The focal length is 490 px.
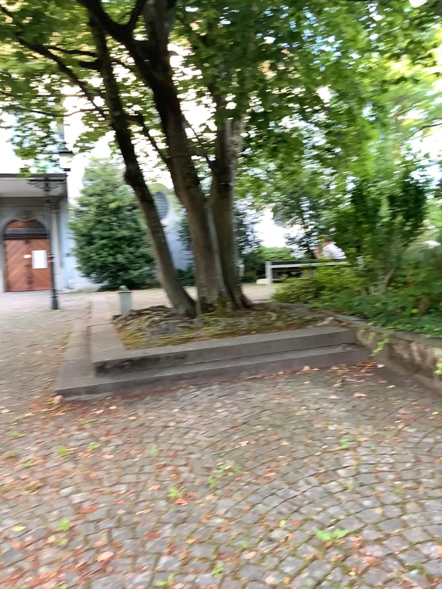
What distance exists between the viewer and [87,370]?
4875 millimetres

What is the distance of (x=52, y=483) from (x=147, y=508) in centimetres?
67

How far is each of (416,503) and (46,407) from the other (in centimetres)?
302

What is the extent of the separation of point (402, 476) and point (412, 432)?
617mm

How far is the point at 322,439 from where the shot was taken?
123 inches

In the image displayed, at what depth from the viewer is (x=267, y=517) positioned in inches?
90.0

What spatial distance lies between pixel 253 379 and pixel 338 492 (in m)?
2.22

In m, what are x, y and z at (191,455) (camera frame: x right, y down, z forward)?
(-0.18, 1.04, 3.04)

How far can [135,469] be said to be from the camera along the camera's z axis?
289 cm

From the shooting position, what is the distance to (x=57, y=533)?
7.50 feet

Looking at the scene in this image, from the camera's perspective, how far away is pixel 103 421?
3.75 meters

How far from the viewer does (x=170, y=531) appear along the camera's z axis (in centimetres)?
224

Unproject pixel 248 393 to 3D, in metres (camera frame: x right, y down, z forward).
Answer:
(0.25, 0.92, 4.25)

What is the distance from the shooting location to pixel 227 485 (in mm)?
2625

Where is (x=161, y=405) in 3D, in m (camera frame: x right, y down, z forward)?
(-0.49, 0.98, 4.09)

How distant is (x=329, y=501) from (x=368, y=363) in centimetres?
258

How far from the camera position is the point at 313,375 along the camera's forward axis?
4.60 metres
